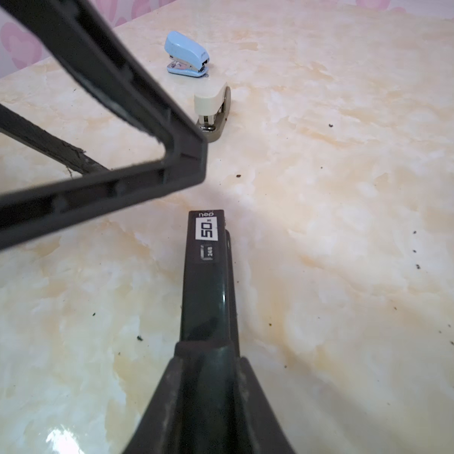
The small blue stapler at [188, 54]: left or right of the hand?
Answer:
Relative to my fingers, the small blue stapler at [188, 54] is on my left.
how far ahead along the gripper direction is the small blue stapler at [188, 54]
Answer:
Along where the gripper points, the separation between its tips and the small blue stapler at [188, 54] is 12.5 in.
